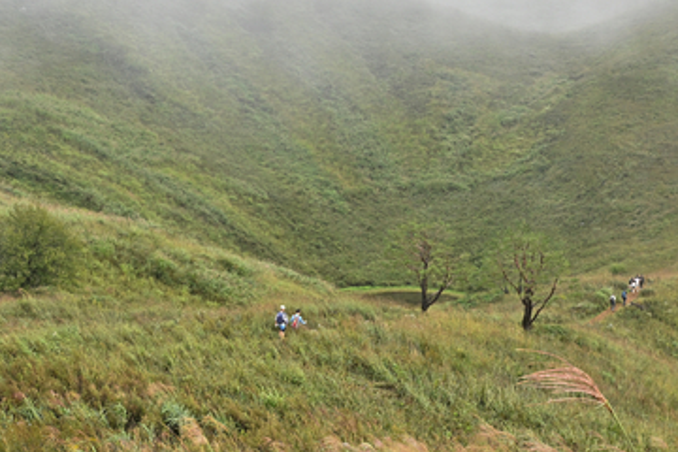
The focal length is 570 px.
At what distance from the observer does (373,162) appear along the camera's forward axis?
59095 mm

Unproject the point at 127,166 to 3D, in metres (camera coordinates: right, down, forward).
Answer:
(-15.70, -4.35, 42.22)

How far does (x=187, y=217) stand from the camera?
39.5m

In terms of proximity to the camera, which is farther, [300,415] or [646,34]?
[646,34]

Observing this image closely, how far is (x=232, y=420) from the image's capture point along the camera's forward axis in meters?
8.16

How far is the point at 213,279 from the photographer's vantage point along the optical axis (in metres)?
25.2

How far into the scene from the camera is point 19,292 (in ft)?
65.4

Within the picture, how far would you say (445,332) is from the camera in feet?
52.2

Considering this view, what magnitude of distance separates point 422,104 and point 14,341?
197 ft

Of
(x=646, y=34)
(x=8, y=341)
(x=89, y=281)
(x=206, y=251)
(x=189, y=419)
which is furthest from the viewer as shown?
(x=646, y=34)

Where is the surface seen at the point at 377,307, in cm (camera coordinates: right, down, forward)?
(154, 328, 2253)

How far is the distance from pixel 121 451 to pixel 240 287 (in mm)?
19359

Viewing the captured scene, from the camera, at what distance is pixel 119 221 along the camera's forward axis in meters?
30.4

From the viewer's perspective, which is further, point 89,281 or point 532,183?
point 532,183

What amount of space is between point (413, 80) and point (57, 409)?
69.1 metres

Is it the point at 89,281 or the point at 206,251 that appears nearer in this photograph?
the point at 89,281

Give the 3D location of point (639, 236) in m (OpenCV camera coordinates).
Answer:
(21.26, 0.78, 40.29)

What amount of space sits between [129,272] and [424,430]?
18.5 metres

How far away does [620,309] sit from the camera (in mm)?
24412

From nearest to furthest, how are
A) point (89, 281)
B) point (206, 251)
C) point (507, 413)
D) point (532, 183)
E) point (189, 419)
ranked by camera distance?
point (189, 419) → point (507, 413) → point (89, 281) → point (206, 251) → point (532, 183)

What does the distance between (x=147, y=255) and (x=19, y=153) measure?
18960mm

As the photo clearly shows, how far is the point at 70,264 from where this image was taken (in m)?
22.2

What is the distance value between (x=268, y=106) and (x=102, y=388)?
57145 millimetres
